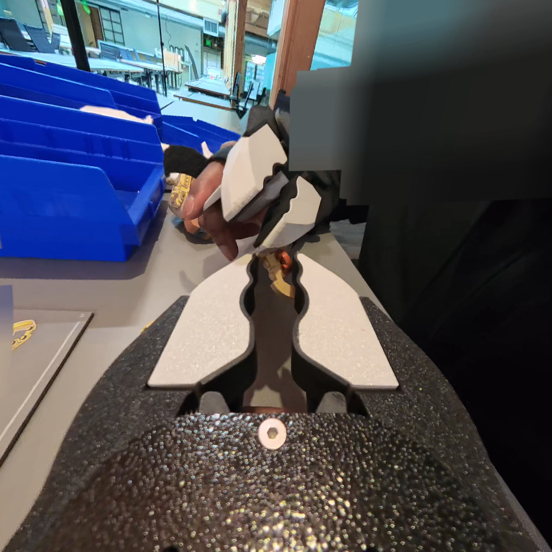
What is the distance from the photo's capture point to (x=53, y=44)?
3670 mm

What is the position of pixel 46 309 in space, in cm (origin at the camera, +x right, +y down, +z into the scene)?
(-19.1, 2.8, 19.3)

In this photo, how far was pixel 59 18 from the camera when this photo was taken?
4181mm

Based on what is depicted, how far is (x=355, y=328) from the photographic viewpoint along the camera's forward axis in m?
0.079

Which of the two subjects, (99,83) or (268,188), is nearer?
(268,188)

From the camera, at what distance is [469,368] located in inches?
7.65

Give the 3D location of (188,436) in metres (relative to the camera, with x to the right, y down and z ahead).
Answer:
(-0.018, 0.034, 0.049)

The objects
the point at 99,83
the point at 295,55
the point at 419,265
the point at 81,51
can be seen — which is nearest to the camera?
the point at 419,265

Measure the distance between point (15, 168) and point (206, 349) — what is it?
222 mm

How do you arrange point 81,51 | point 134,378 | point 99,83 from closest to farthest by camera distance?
point 134,378, point 99,83, point 81,51

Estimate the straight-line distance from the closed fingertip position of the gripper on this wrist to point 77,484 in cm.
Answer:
11.7

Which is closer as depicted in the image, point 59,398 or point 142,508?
point 142,508

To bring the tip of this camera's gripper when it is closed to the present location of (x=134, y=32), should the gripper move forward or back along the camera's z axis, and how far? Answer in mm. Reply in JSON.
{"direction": "forward", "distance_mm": 4495}

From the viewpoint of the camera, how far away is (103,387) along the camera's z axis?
0.200ft

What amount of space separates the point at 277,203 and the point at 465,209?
0.562ft

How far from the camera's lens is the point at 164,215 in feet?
1.140

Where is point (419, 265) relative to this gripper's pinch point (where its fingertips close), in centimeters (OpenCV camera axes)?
(15.5, 0.0, 10.6)

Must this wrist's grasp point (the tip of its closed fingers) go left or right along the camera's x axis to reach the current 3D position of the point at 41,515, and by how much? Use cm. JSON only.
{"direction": "left", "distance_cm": 4.1}

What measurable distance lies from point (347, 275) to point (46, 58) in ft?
13.574

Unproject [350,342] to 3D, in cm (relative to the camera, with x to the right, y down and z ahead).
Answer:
(2.4, 2.1, 7.4)

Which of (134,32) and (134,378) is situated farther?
(134,32)

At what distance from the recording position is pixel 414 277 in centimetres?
25.4

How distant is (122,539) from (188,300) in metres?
0.064

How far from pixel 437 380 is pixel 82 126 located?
0.465 meters

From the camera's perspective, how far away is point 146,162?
0.357 meters

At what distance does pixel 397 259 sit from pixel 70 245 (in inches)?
13.81

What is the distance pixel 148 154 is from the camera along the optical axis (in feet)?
1.160
